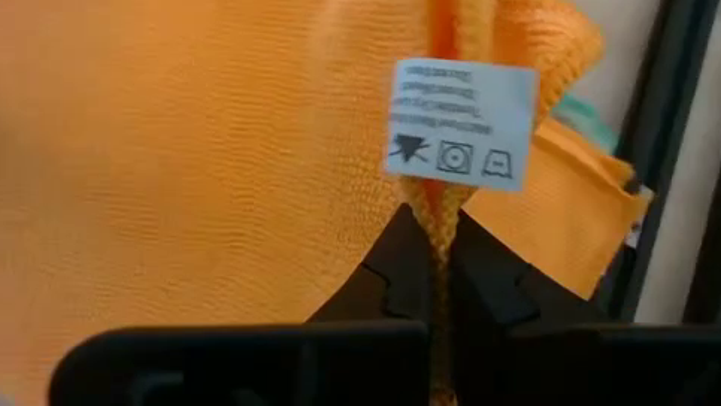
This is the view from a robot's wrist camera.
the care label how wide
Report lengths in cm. 2.4 cm
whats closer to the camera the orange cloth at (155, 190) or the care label the care label
